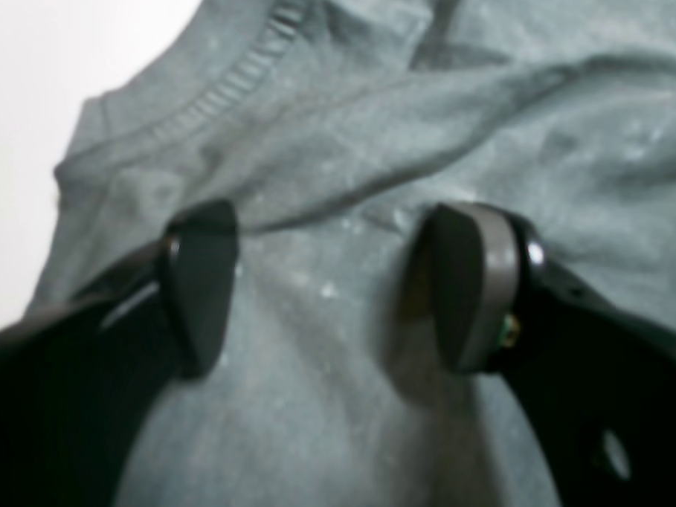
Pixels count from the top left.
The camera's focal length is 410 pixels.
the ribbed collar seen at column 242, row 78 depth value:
4.3 inches
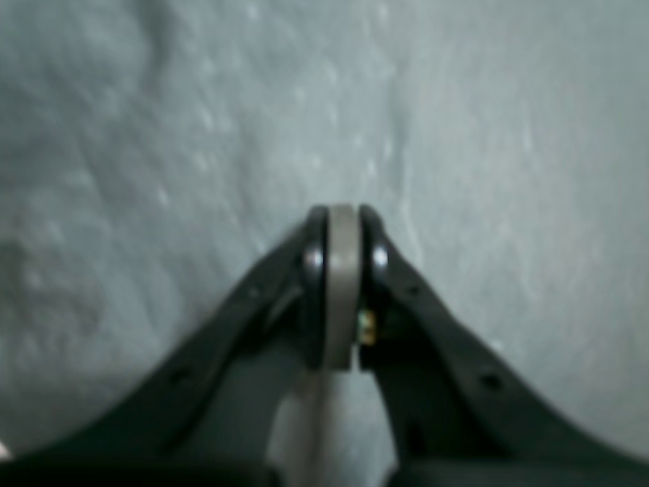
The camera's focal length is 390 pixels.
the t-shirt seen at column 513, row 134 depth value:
6.2 inches
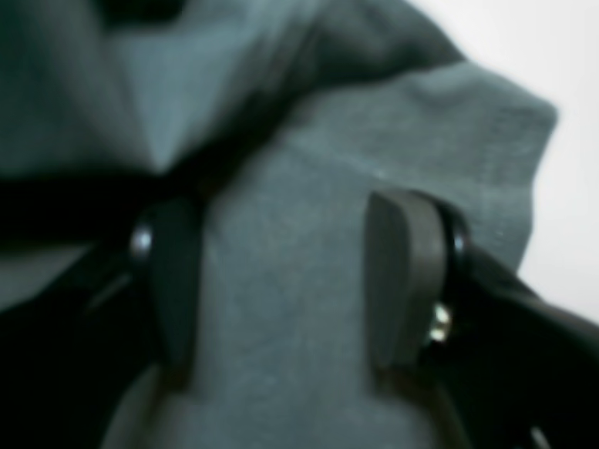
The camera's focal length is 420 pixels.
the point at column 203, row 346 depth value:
4.2 inches
